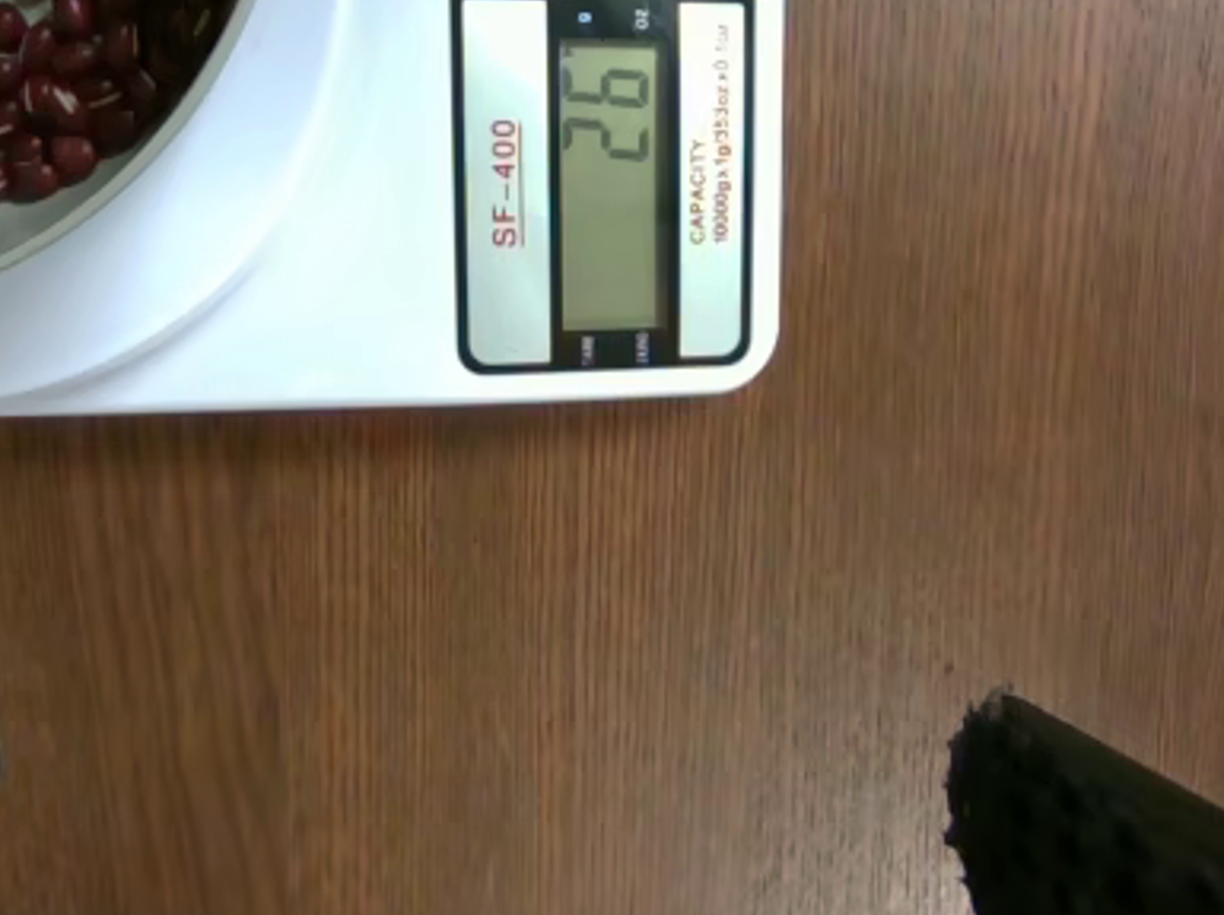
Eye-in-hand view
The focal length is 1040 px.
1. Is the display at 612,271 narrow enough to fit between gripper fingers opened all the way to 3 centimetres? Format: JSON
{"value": true}
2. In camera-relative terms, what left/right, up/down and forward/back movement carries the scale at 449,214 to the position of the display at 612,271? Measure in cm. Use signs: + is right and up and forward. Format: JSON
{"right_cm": 3.0, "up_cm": -1.0, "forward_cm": 0.7}
